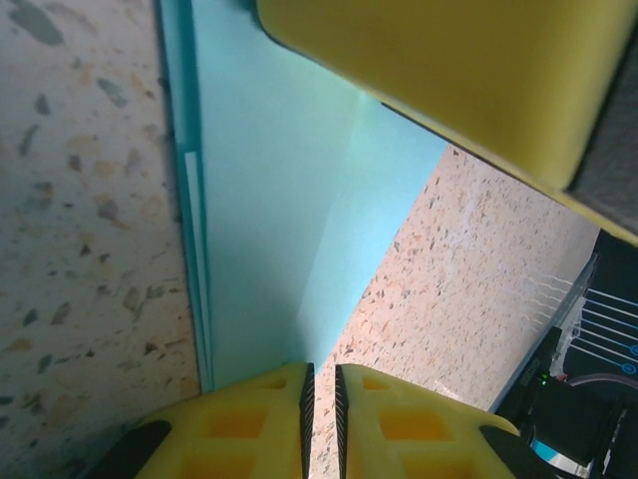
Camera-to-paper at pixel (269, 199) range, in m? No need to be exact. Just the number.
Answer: 0.07
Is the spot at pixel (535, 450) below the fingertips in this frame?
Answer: yes
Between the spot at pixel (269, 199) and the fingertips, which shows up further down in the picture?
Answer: the fingertips
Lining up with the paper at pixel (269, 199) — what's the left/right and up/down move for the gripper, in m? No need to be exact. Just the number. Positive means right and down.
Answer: (-0.01, -0.05)
